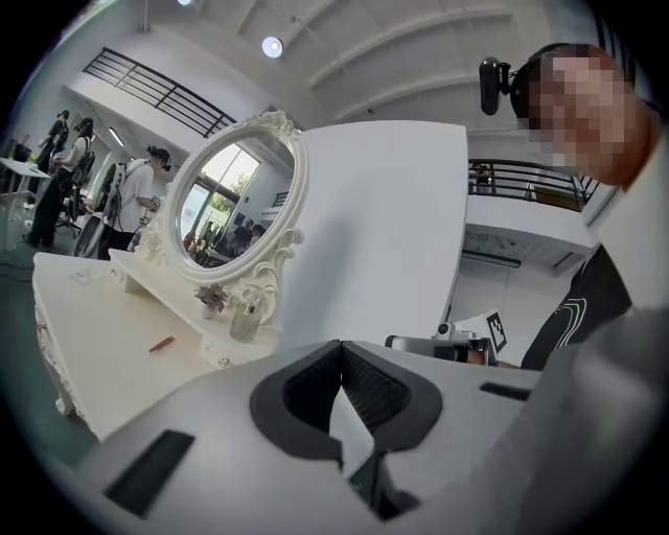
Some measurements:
### Need the closer of the surface at (464, 281) and the surface at (440, 169) to the camera.
The surface at (440, 169).

### What distance separates the surface at (464, 281) from the surface at (388, 226)?
277.8 centimeters.

### Determine the distance from the surface at (388, 363) to the surface at (440, 169).
78.8 centimeters.

### Which is farther out, the surface at (388, 363) or the surface at (239, 134)?
The surface at (239, 134).

